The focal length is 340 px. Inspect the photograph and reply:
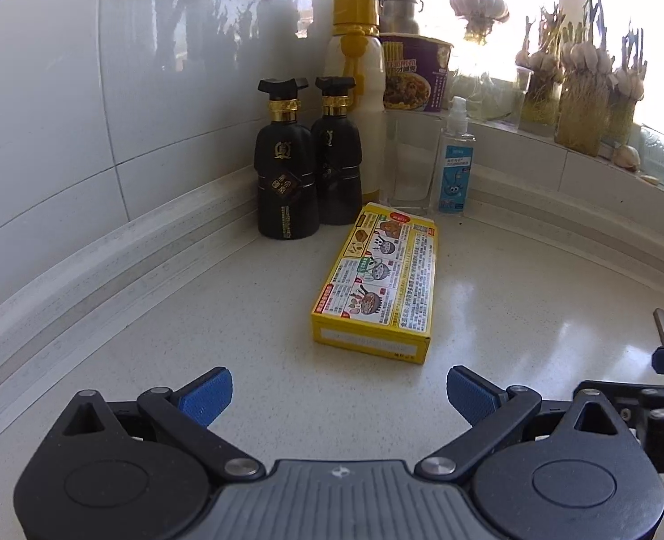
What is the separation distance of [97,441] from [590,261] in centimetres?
42.8

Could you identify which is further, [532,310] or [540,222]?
[540,222]

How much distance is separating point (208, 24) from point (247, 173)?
5.97 inches

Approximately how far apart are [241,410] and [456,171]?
285 mm

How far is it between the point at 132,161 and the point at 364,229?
183mm

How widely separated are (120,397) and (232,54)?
29.1cm

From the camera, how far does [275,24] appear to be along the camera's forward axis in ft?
0.89

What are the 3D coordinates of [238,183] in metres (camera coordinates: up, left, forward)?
(0.076, 0.082, 0.275)

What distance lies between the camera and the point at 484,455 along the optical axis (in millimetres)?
57

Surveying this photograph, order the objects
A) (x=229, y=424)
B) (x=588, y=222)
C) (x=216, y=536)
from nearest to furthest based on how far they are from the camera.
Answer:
1. (x=216, y=536)
2. (x=229, y=424)
3. (x=588, y=222)

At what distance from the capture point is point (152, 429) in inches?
2.95

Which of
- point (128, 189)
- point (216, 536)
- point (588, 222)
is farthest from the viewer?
point (588, 222)

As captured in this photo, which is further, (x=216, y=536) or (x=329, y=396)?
(x=329, y=396)

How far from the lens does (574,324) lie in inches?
8.48

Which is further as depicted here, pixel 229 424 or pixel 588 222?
pixel 588 222

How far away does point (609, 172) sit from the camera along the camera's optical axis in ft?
0.79

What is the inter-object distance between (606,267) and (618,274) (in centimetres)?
2.2

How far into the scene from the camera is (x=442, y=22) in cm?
29.9

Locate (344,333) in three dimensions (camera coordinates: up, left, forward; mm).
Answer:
(-36, -7, 189)

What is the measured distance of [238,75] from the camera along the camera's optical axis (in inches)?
10.21

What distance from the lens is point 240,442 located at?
15.0 cm

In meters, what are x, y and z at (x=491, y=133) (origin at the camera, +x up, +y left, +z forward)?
(0.148, -0.168, 0.301)

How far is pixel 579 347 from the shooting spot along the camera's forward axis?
0.19 m
